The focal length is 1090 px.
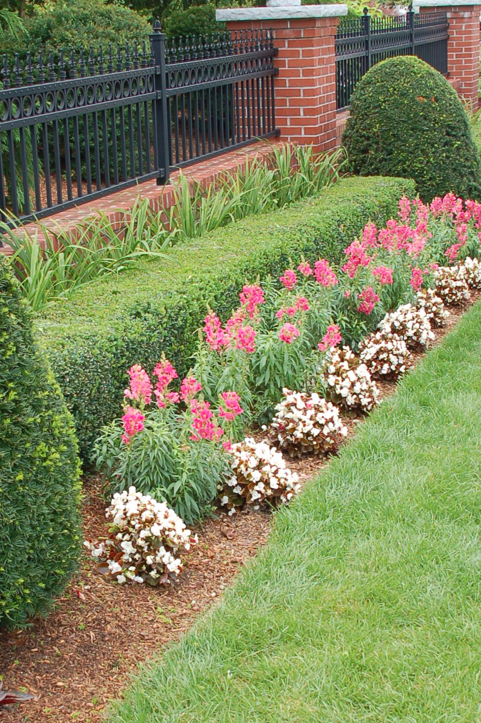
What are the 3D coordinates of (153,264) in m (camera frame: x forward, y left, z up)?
(5.90, 0.47, 0.52)

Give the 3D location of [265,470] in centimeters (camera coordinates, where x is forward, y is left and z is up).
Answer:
(450, -10, -46)

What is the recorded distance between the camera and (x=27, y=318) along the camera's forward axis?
3.19m

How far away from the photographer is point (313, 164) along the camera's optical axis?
9189 millimetres

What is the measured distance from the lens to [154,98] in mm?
7411

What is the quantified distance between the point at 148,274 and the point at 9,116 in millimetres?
1134

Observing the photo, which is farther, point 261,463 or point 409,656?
point 261,463

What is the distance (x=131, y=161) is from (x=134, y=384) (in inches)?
132

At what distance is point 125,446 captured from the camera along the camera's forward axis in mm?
4311

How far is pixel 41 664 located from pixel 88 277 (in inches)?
115

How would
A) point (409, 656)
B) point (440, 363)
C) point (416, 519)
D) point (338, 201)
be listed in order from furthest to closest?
1. point (338, 201)
2. point (440, 363)
3. point (416, 519)
4. point (409, 656)

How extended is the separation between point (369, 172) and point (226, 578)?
236 inches

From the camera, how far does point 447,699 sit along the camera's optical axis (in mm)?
3060

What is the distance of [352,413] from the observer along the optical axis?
572 cm

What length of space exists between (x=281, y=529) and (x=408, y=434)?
122 centimetres

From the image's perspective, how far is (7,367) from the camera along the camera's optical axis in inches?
119

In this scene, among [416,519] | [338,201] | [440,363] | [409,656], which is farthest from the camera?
[338,201]

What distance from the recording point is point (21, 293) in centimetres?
319

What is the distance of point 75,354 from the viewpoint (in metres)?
4.22

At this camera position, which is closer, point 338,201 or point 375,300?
point 375,300

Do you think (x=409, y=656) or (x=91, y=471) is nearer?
(x=409, y=656)

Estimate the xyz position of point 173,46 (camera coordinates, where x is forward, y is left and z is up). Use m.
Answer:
(8.84, 0.54, 2.48)

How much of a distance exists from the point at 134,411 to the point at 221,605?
89 cm
